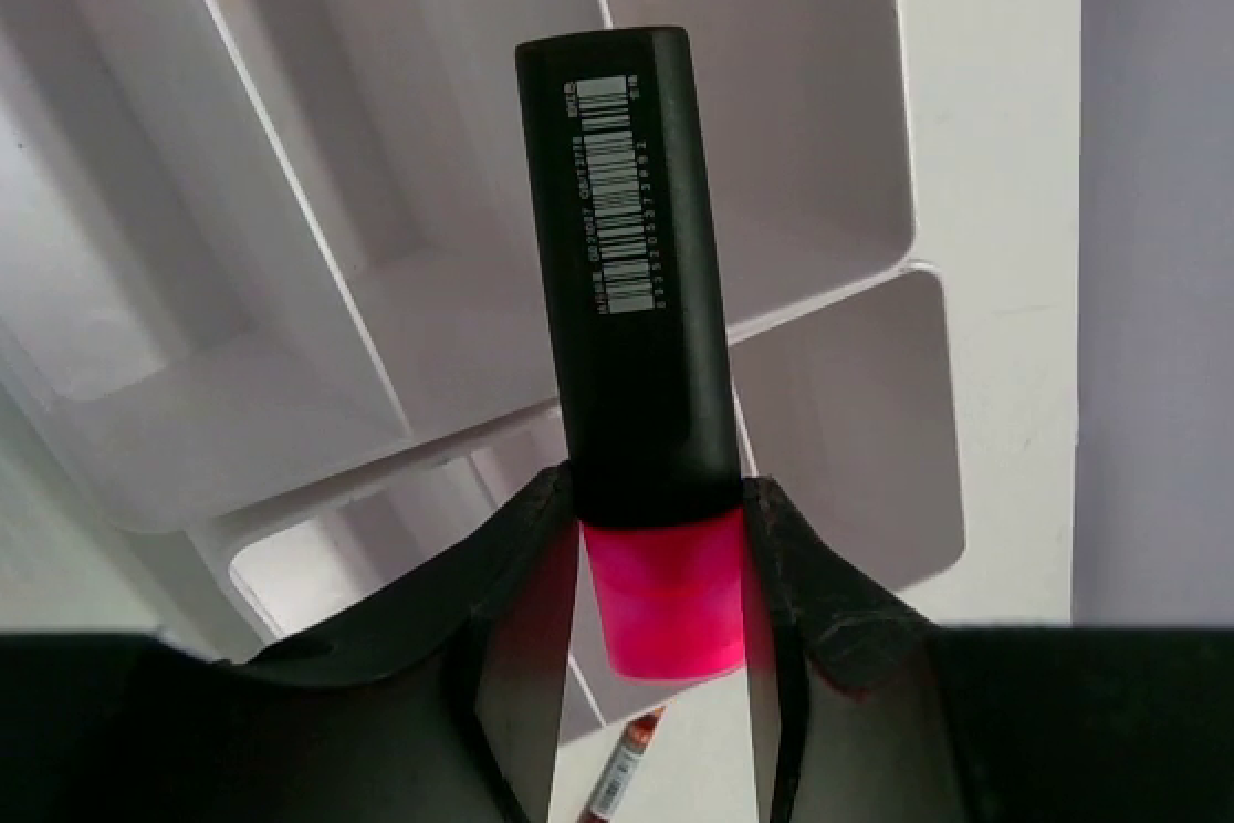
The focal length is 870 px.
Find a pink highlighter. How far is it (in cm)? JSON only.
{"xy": [607, 96], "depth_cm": 11.6}
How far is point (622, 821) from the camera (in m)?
0.388
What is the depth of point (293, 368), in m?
0.195
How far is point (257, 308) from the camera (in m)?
0.215
